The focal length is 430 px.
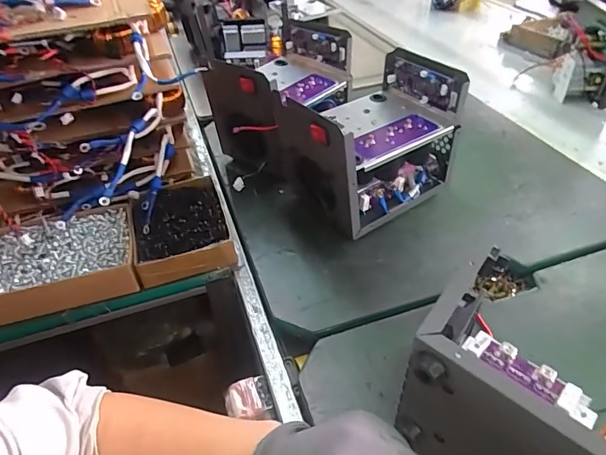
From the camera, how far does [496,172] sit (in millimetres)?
730

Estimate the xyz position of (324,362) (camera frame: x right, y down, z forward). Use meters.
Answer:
(0.024, 0.152, 0.485)

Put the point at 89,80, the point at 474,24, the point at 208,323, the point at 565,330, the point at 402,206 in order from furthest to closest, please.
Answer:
the point at 474,24
the point at 208,323
the point at 402,206
the point at 89,80
the point at 565,330

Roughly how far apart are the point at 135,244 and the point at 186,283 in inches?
3.48

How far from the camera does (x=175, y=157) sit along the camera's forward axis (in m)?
0.686

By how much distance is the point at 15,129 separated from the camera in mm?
536

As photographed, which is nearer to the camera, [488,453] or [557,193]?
[488,453]

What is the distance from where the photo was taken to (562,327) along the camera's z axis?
1.646 ft

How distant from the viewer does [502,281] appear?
600 millimetres

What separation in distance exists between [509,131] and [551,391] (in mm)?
649

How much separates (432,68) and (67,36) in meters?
0.487

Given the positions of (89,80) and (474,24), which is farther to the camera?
(474,24)

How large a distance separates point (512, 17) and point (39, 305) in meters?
1.572

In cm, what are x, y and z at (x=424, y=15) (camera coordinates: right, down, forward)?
(46.5, -81.3, 165.8)

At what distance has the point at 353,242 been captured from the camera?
0.628m

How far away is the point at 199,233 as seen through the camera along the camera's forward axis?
0.623 m

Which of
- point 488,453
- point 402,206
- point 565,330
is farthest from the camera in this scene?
point 402,206

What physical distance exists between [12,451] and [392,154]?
49.0 cm

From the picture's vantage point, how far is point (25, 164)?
606mm

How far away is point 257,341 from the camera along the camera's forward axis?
516 mm

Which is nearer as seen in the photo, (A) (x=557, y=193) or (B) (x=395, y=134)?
(B) (x=395, y=134)

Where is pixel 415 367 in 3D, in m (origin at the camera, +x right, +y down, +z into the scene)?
(0.086, 0.107, 0.328)

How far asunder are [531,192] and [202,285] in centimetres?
54.0
